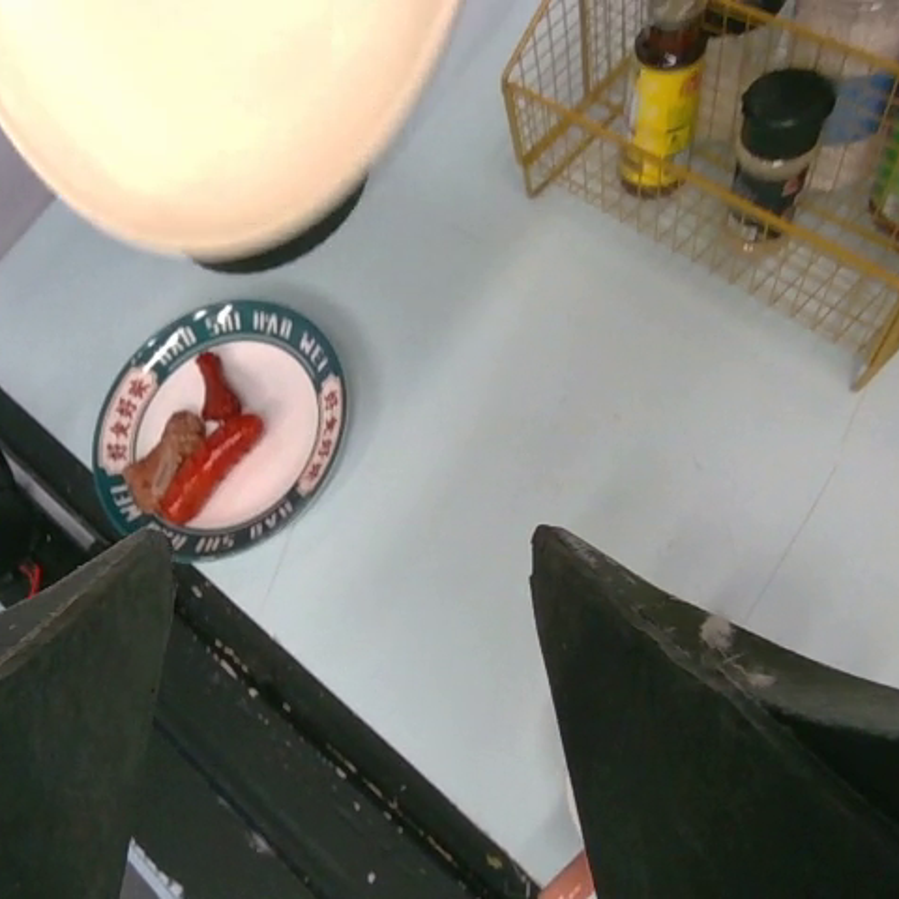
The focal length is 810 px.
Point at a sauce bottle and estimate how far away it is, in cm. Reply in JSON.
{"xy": [669, 45], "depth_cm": 41.1}
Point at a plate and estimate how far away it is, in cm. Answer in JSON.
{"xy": [272, 347], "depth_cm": 59.5}
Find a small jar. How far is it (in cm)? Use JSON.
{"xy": [791, 98], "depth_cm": 38.5}
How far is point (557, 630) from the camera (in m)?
0.13
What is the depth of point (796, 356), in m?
0.48
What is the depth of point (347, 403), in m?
0.57
